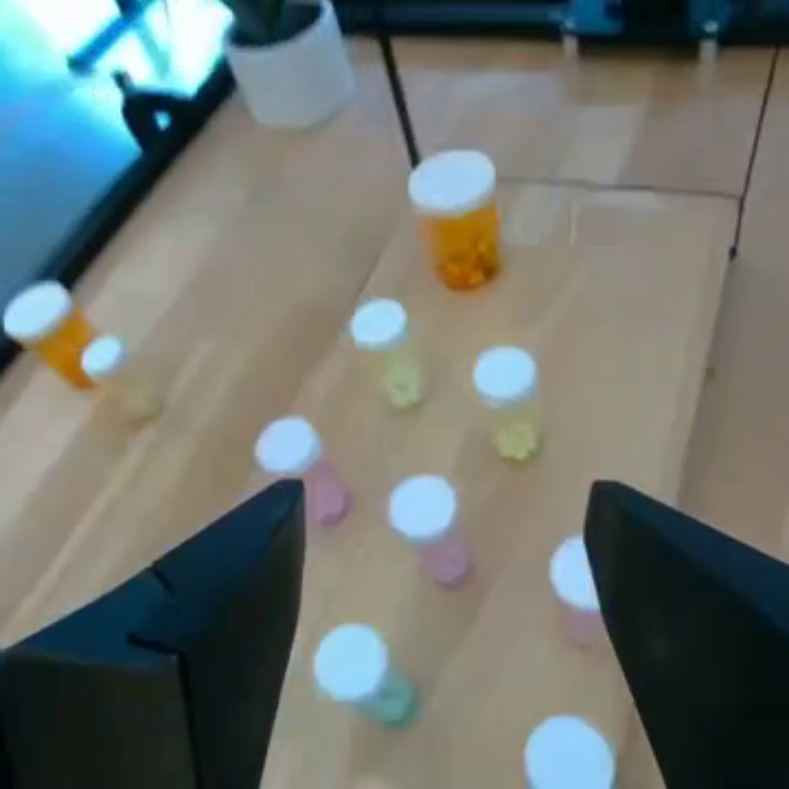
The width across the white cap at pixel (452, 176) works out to 4.5 cm.
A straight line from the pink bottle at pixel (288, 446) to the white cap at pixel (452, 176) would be 17.0 cm long.
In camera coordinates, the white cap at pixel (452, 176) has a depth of 37.0 cm.
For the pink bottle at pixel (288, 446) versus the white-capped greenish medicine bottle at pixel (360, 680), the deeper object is the pink bottle.
